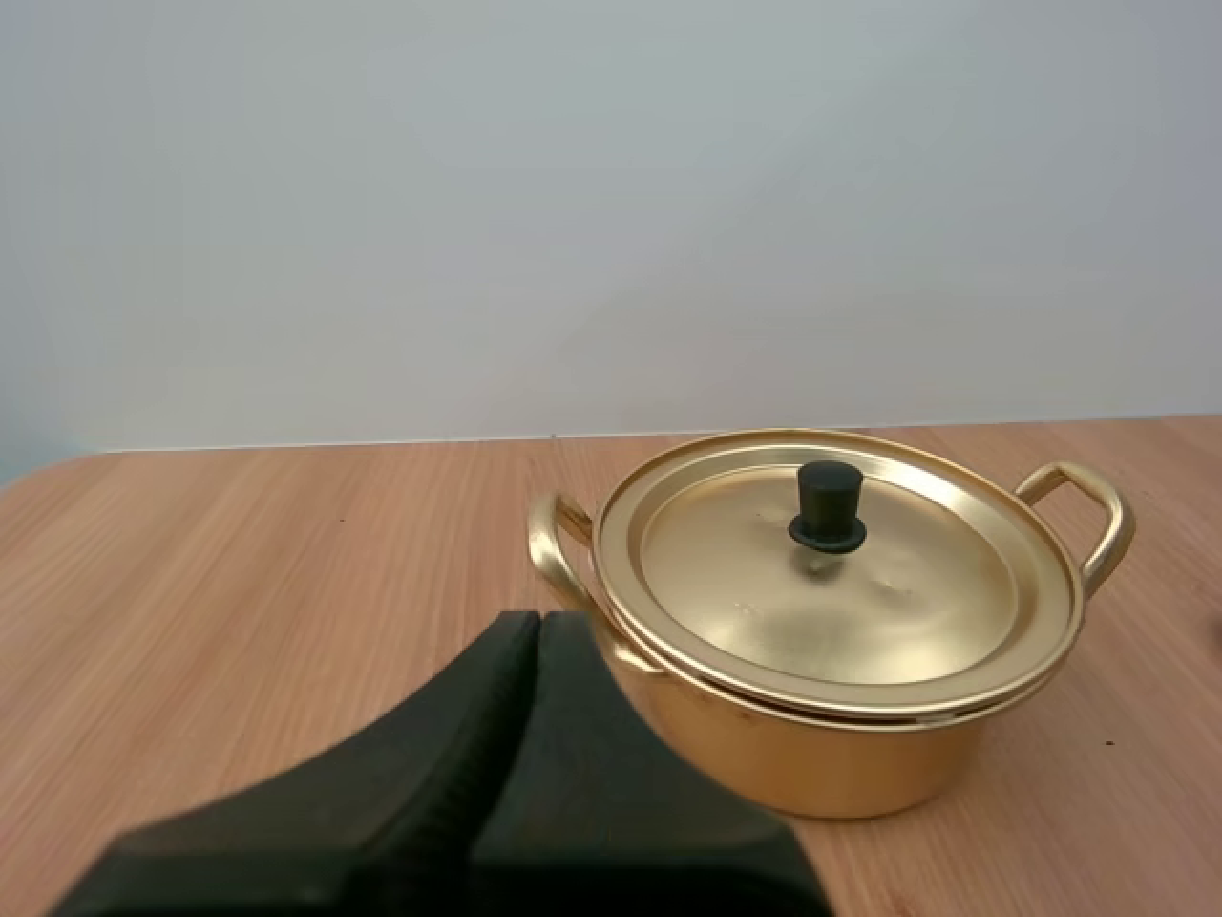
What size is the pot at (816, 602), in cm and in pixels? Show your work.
Physical span ≈ 15.7 cm
Edges: (553, 587), (1066, 656)
Span in pixels = √((1066 - 553)² + (656 - 587)²) = 518 px
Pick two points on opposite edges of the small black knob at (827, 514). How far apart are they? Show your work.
Physical span ≈ 3.3 cm
Edges: (827, 461), (827, 553)
Span in pixels = 553 - 461 = 92 px
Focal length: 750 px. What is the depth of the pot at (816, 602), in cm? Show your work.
Depth = focal length × physical span / span in pixels = 750 × 15.7 / 518 = 22.7 cm
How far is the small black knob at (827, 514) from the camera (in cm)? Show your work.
Depth = focal length × physical span / span in pixels = 750 × 3.3 / 92 = 26.9 cm
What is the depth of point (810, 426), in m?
0.512
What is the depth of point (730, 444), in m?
0.338
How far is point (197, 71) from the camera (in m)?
0.381
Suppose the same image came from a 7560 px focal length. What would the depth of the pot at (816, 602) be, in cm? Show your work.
Depth = focal length × physical span / span in pixels = 7560 × 15.7 / 518 = 229.1 cm
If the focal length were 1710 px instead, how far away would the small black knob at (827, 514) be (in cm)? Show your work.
Depth = focal length × physical span / span in pixels = 1710 × 3.3 / 92 = 61.3 cm
